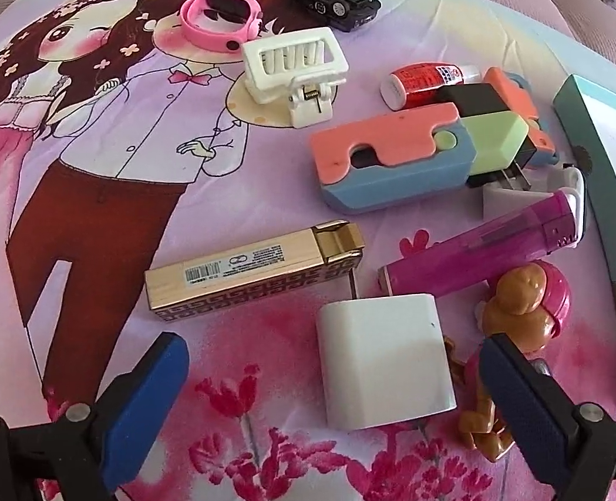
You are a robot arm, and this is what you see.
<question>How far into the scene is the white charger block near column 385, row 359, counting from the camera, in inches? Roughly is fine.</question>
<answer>~4 inches</answer>
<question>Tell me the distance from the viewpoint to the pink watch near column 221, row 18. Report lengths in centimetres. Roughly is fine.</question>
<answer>~21 centimetres</answer>
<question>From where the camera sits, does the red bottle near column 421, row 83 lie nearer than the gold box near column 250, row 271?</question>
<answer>no</answer>
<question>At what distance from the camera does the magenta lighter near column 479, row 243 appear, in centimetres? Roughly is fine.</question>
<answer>~12 centimetres</answer>
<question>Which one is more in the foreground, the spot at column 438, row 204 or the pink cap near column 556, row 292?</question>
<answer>the pink cap near column 556, row 292</answer>
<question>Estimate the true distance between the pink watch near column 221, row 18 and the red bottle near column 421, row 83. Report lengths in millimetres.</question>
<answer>~149 millimetres</answer>
